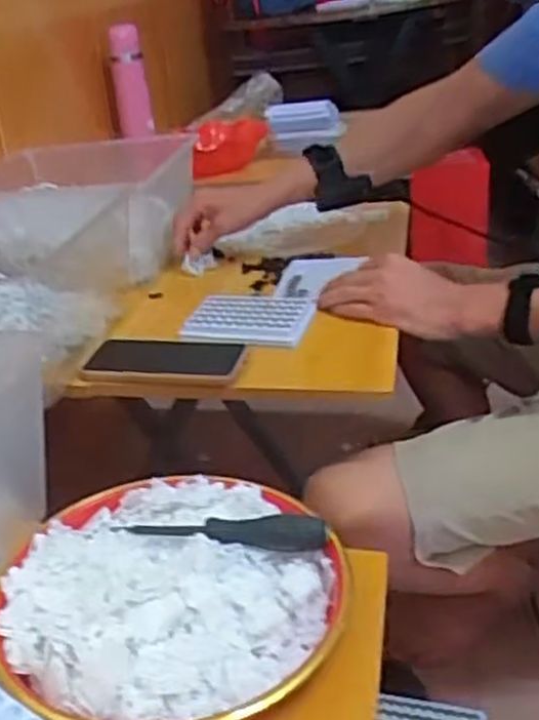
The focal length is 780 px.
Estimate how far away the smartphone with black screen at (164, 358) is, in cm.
81.3
